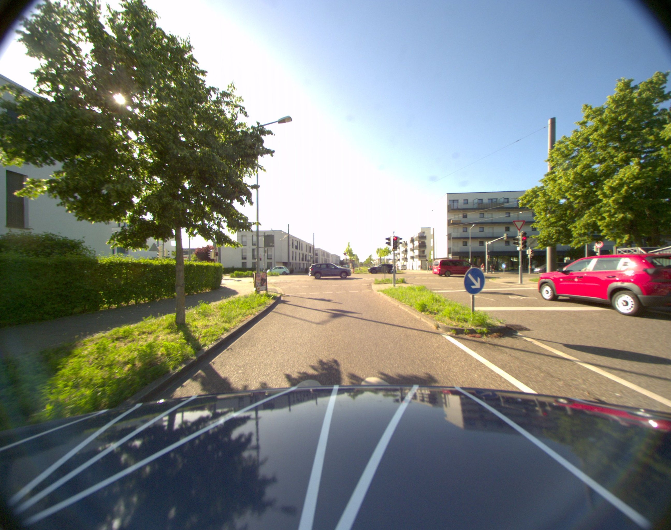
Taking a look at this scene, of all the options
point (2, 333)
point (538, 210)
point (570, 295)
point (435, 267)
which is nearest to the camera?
point (2, 333)

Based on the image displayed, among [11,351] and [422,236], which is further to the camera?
[422,236]

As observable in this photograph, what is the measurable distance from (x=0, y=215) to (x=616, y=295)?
2136cm

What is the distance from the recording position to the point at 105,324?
243 inches

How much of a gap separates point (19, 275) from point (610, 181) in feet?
71.4

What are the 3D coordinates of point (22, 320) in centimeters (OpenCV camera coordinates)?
(-731, 122, 548)

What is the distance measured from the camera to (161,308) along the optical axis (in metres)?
8.43

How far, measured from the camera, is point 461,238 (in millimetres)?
48621

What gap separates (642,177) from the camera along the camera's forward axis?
35.0 feet

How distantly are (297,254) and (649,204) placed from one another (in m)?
56.1

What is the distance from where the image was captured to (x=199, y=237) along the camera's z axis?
580 centimetres

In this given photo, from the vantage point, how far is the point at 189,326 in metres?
5.82

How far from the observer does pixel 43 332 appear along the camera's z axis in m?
5.50

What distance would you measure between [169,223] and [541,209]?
19.6 m

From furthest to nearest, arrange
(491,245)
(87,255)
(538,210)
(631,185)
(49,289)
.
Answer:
(491,245)
(538,210)
(631,185)
(87,255)
(49,289)

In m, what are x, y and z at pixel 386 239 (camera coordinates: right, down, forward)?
(3.07, -1.76, 14.64)

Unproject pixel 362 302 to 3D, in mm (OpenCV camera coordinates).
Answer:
(1032, 1422, 9503)

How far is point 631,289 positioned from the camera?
580cm

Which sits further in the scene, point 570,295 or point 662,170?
point 662,170

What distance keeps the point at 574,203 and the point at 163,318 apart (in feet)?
69.3

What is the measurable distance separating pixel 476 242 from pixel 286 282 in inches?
1707

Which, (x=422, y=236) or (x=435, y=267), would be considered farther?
(x=422, y=236)

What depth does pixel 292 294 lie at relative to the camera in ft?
42.6
